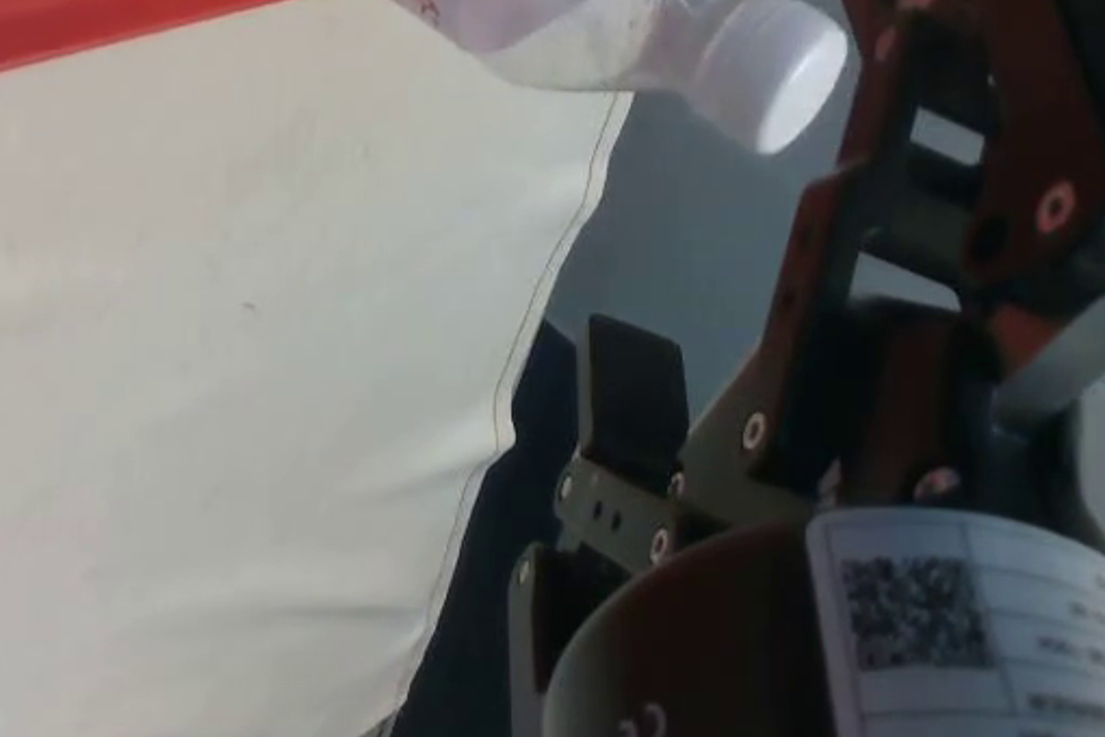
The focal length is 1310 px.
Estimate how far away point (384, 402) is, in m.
0.78
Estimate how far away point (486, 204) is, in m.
0.73
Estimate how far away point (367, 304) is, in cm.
69.1
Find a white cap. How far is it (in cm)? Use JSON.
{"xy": [765, 76], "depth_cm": 27.2}
